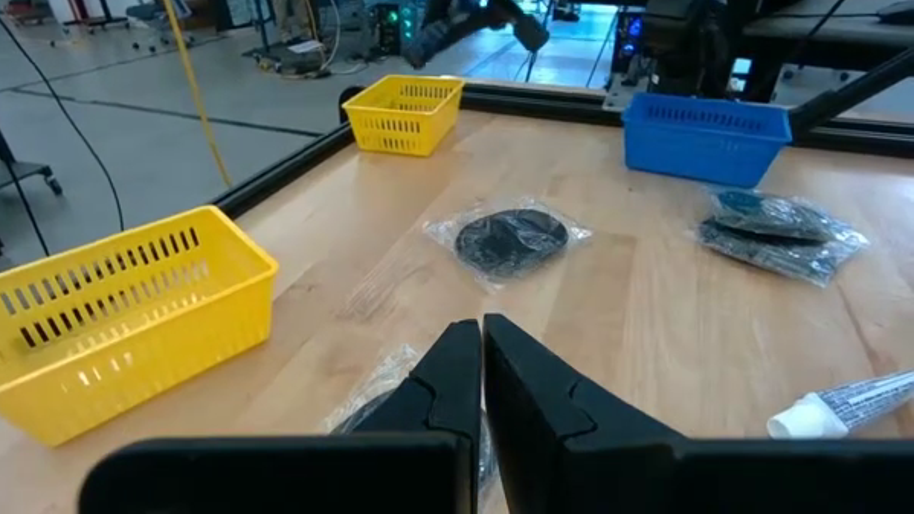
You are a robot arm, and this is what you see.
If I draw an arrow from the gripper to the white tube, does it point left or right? Right
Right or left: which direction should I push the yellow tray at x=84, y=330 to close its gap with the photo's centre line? Right
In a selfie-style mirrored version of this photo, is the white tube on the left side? Yes
